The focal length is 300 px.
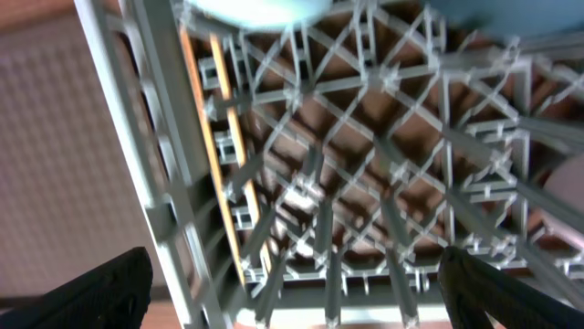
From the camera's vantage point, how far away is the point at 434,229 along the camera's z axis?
0.261m

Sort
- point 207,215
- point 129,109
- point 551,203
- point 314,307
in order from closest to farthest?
point 129,109
point 551,203
point 207,215
point 314,307

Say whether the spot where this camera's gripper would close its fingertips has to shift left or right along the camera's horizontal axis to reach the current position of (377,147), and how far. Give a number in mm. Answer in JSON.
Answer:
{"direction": "right", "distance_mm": 67}

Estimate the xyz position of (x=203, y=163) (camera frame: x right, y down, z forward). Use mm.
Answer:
(-74, 0, 258)

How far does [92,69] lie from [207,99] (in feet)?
0.402

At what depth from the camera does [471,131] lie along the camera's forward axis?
0.229 m

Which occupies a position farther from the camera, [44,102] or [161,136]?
[44,102]

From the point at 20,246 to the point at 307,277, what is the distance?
0.349 meters

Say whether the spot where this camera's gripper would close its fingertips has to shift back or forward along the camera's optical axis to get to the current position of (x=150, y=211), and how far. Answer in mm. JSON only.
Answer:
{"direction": "forward", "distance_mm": 103}

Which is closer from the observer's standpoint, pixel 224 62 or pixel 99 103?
pixel 224 62

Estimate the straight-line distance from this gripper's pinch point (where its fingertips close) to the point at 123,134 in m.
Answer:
0.143

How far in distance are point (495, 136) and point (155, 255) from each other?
0.346 metres

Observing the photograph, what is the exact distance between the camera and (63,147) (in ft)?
1.009

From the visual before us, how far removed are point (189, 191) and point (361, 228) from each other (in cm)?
15.4

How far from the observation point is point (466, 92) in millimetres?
226

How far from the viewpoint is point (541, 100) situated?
21.8cm

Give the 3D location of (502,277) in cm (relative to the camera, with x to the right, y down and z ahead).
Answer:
(5.2, 2.8, 7.1)

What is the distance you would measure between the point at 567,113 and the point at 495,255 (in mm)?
126

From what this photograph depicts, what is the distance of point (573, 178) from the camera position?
0.685ft

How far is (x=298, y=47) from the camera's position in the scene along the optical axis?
9.17 inches

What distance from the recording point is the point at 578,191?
0.202 meters

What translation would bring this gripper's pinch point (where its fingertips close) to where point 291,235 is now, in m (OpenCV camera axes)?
(0.002, 0.033, 0.186)

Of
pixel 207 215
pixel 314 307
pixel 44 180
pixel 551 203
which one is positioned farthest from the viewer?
pixel 44 180

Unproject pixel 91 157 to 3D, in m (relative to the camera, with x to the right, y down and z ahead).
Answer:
(-0.205, -0.006, 0.305)

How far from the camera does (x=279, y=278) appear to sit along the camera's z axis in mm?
268

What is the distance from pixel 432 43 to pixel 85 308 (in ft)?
0.801
